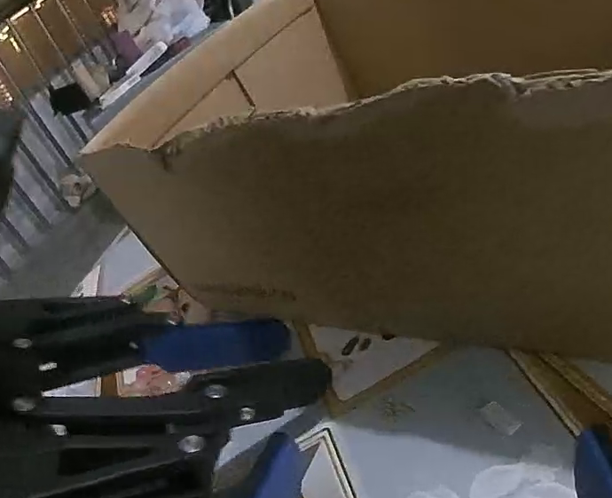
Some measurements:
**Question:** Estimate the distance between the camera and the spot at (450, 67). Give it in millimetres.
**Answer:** Roughly 353 millimetres

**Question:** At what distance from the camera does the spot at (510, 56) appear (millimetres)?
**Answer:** Roughly 322 millimetres

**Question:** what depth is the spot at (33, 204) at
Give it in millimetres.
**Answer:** Roughly 2441 millimetres

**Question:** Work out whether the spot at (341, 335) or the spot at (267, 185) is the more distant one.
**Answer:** The spot at (341, 335)

